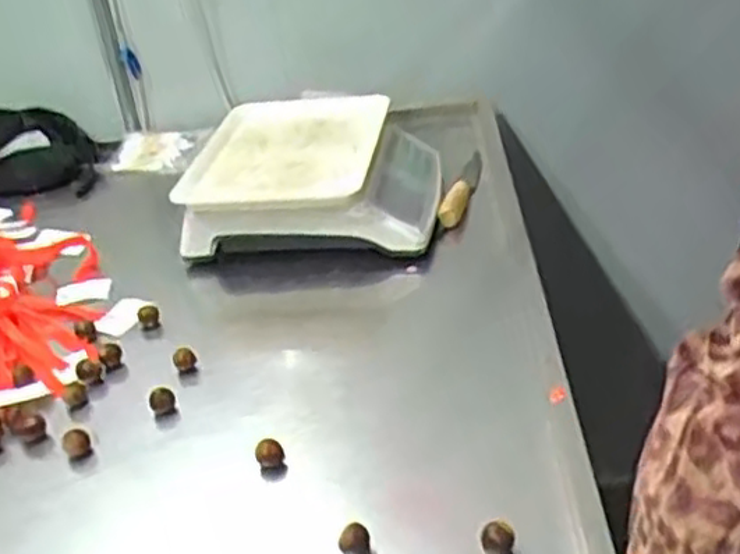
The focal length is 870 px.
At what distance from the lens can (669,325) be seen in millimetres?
1358

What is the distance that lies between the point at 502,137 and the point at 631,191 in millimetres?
254

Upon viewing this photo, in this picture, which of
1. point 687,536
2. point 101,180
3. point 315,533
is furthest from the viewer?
point 101,180

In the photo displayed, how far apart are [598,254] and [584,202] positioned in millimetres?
86

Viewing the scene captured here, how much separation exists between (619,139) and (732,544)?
0.924m

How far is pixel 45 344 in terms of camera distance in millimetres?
848

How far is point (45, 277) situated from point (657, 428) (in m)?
0.731

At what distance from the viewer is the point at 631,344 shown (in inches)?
52.66

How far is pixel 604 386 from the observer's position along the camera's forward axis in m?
1.319

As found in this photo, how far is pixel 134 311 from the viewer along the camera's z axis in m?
0.880

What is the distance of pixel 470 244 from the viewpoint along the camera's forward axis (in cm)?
105.1

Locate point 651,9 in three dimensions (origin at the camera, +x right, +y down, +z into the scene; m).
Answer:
(0.398, -0.379, 1.250)

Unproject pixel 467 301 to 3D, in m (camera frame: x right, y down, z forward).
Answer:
(0.122, 0.031, 1.087)

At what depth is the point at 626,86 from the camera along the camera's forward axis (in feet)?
4.128

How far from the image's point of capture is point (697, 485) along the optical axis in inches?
17.49

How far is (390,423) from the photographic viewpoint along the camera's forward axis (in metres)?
0.735

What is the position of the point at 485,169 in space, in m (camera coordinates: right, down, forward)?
(0.142, -0.133, 1.075)

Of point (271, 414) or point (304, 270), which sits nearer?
point (271, 414)

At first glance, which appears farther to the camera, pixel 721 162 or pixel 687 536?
pixel 721 162

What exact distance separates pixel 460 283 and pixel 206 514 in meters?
0.502

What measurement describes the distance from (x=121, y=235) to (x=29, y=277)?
0.925 feet

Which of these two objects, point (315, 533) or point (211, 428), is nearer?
point (315, 533)

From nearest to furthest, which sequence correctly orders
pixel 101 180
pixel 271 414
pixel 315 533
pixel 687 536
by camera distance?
pixel 687 536, pixel 315 533, pixel 271 414, pixel 101 180
